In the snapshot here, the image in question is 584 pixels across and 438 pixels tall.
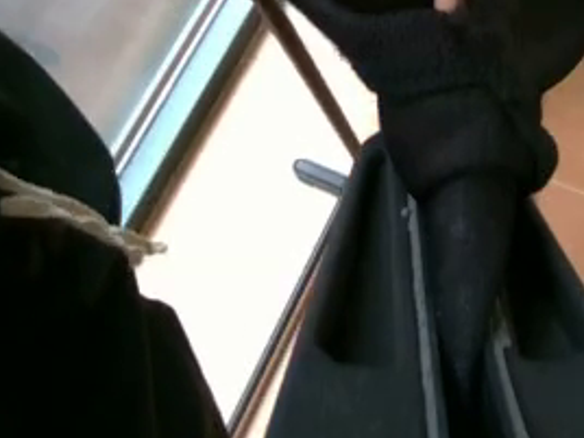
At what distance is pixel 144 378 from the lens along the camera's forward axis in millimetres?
515

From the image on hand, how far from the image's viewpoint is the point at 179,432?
54.9 cm

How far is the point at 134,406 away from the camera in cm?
48.4

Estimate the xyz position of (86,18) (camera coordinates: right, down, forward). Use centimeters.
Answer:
(-35.8, -35.5, 127.2)

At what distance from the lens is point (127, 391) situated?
1.598 feet

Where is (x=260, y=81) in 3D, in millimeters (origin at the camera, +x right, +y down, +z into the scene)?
(-63, -287, 1472)

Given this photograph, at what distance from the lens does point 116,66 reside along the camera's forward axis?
139.0cm

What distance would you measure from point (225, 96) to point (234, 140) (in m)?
0.103

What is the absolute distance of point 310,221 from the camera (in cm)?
135.7

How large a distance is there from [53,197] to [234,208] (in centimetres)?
101.9

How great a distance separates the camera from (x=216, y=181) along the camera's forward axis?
1434mm

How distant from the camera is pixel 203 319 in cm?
136.8

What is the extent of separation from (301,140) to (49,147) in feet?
3.100

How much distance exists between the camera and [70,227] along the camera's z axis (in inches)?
17.28

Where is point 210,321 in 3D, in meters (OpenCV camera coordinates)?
(-0.149, 0.189, 1.363)
